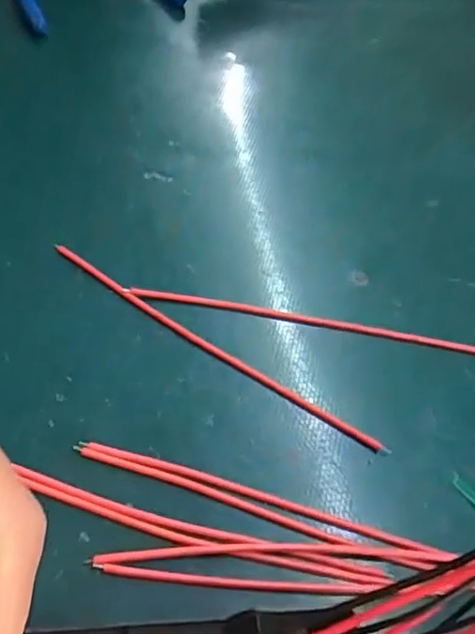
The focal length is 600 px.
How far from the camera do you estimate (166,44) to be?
1.075ft

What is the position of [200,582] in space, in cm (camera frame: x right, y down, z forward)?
(-1.1, 7.7, 17.9)

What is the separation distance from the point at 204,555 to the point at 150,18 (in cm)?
30.1

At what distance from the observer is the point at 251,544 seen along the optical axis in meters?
0.19

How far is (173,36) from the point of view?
1.101 feet

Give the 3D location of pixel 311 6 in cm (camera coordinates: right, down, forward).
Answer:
(5.1, -22.0, 41.8)

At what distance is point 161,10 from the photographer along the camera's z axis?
35.1 centimetres

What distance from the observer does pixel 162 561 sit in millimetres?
180

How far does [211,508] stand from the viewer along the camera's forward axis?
19.3 cm

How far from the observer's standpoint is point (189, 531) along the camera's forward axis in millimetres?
186

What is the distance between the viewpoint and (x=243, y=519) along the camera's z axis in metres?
0.19

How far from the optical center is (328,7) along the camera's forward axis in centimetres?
41.9

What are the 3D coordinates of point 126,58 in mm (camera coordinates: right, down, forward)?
(-62, -143, 320)
